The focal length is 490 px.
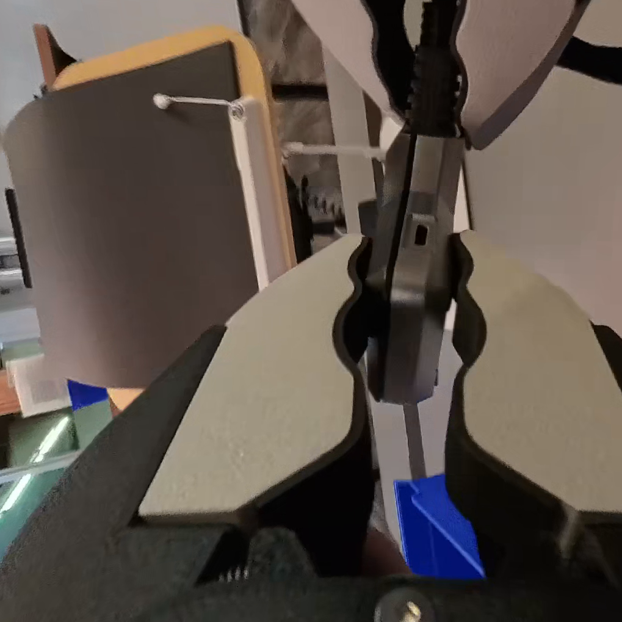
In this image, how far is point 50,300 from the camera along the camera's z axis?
1.950ft

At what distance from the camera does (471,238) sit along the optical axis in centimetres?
11.4

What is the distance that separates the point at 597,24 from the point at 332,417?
28.8 centimetres

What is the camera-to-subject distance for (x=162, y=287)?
0.484m

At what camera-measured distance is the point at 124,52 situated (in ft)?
1.476

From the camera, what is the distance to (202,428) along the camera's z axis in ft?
0.261

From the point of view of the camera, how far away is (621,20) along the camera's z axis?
0.225m

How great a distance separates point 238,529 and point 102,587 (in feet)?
0.049

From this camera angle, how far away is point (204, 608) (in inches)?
2.17

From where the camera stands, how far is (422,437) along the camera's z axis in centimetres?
60.9

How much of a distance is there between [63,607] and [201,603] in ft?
0.055

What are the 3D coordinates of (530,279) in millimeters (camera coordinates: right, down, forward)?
(48, -7, 98)

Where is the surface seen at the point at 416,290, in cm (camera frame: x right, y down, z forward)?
(2.4, -0.5, 10.3)

